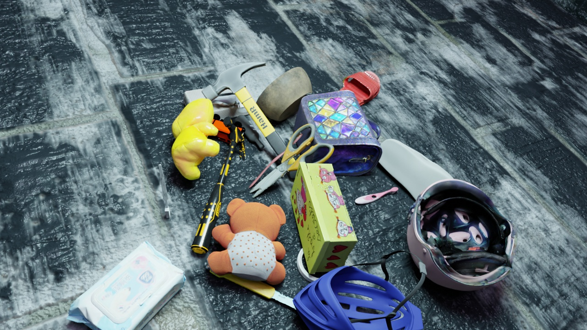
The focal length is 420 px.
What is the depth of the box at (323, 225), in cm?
91.2
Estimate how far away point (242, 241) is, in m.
0.82
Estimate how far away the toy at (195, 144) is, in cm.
97.0
